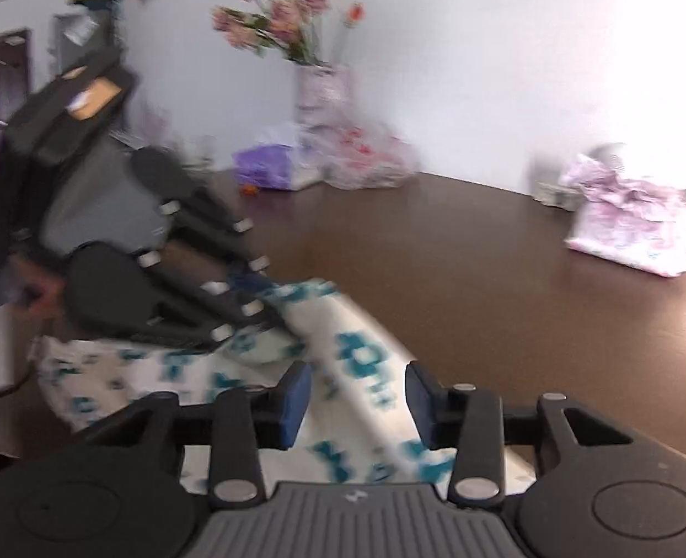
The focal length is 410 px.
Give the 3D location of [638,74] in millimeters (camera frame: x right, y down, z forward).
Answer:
(470, -326, 471)

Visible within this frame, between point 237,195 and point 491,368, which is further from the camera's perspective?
point 237,195

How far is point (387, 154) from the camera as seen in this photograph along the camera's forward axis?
0.77m

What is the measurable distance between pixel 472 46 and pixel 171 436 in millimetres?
815

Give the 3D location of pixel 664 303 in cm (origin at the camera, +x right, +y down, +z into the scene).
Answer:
(34.1, 2.8, 34.0)

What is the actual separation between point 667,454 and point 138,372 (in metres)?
0.29

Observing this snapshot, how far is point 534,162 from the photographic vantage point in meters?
0.68

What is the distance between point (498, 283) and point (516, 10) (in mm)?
539

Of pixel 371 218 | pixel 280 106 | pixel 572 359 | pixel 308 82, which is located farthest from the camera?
pixel 280 106

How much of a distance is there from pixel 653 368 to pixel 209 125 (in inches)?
65.21

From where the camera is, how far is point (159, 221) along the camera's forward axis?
21.1 centimetres

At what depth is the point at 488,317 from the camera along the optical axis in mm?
347

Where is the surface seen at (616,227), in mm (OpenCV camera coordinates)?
(342, -63, 430)

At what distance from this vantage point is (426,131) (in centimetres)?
82.3

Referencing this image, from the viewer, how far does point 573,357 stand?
0.936ft

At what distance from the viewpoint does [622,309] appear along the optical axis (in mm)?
340

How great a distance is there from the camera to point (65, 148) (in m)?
0.13

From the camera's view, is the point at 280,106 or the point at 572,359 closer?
the point at 572,359

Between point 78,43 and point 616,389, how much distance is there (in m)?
3.42

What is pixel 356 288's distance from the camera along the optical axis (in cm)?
40.4

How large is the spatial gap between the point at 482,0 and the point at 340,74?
0.38 m

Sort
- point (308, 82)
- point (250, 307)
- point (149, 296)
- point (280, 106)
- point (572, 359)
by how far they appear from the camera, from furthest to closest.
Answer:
point (280, 106) > point (308, 82) > point (572, 359) > point (250, 307) > point (149, 296)

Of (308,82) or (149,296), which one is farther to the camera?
(308,82)
